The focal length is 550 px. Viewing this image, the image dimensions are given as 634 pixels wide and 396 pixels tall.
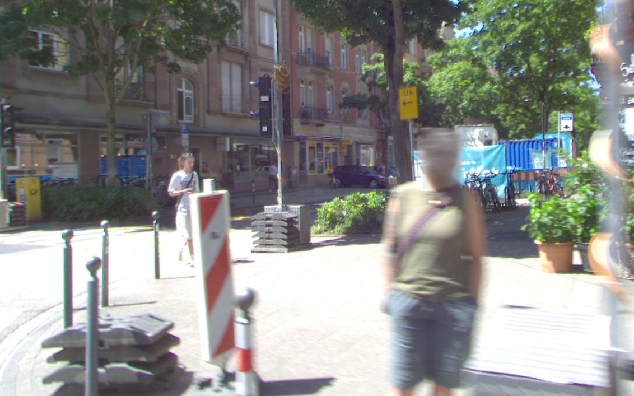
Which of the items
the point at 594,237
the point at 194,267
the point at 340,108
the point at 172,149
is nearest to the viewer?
the point at 594,237

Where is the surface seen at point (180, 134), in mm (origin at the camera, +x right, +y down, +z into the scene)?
(-6633, -3001, 27430)

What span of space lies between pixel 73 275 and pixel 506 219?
9.52 metres

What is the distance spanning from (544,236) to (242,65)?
89.8 ft

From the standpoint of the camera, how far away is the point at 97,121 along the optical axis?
23.6 m

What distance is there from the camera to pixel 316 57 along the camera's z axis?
3878 cm

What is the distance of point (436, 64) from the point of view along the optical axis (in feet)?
159

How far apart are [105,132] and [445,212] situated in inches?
920

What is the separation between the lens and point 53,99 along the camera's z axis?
72.0 ft

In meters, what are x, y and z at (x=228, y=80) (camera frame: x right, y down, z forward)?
(-4.84, -6.26, 30.57)

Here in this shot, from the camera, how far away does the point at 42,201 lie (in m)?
17.1

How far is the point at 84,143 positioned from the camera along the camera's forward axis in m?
23.0

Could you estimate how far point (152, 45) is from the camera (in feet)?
70.0

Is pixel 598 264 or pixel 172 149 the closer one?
pixel 598 264

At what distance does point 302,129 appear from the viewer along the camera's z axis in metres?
36.7

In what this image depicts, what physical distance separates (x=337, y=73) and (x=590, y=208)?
118 ft

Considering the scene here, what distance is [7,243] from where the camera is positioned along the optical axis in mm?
12102

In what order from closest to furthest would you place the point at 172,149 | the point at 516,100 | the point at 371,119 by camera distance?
the point at 172,149, the point at 516,100, the point at 371,119

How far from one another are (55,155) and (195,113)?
21.9 feet

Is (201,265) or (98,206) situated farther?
(98,206)

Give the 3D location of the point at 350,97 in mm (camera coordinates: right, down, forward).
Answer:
(2738, -7693, 43483)

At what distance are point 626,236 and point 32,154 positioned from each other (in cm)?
2601

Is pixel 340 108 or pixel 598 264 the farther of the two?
pixel 340 108
